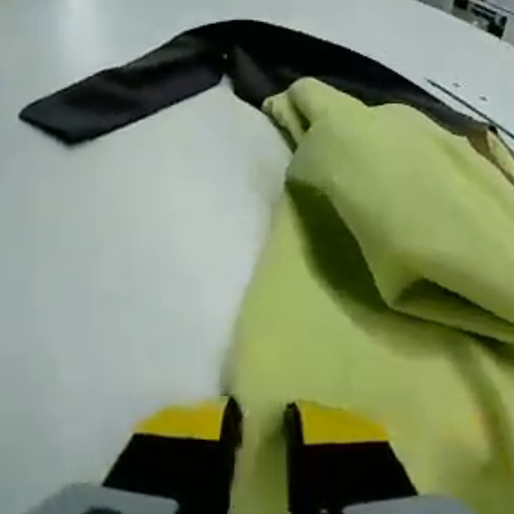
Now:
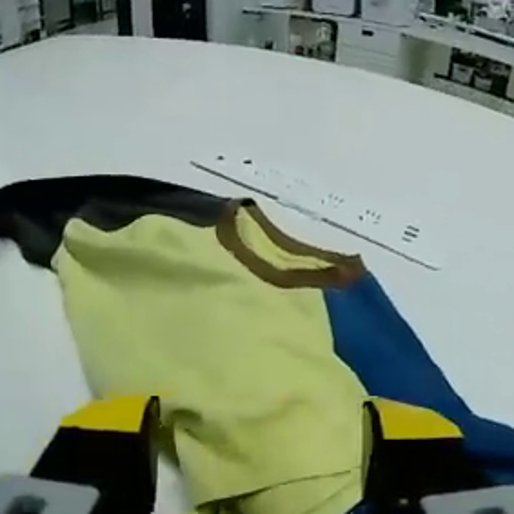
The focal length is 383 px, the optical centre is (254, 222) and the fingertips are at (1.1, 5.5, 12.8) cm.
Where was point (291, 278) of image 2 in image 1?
out of view
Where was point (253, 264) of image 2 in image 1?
[512, 183]
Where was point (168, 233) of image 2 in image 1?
[425, 126]
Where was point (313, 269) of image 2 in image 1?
out of view
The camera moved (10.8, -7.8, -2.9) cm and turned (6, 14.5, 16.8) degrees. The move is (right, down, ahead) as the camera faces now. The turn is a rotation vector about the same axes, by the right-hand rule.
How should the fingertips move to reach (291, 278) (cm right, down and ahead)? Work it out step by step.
Match in image 1: out of view, so can't triangulate
Estimated depth ~ 28.5 cm
Right of the camera = (x - centre x) * depth / focal length = (291 - 254) * 28.5 / 383 = 2.8 cm
Down from the camera = (y - centre y) * depth / focal length = (278 - 222) * 28.5 / 383 = 4.2 cm
Offset = (right, down, depth) - fingertips = (2.8, 4.2, 28.5) - (1.1, 5.5, 12.8) = (1.7, -1.3, 15.7) cm
Between the fingers? no
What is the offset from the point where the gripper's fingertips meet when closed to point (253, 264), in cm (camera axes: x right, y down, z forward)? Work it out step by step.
Match in image 1: (512, 183)
Lens distortion: too large to triangulate
Estimated depth ~ 29.7 cm
Right of the camera = (x - centre x) * depth / focal length = (253 - 254) * 29.7 / 383 = -0.1 cm
Down from the camera = (y - centre y) * depth / focal length = (264 - 222) * 29.7 / 383 = 3.3 cm
Offset = (right, down, depth) - fingertips = (-0.1, 3.3, 29.7) - (1.1, 5.5, 12.8) = (-1.2, -2.2, 16.9) cm
Between the fingers? no
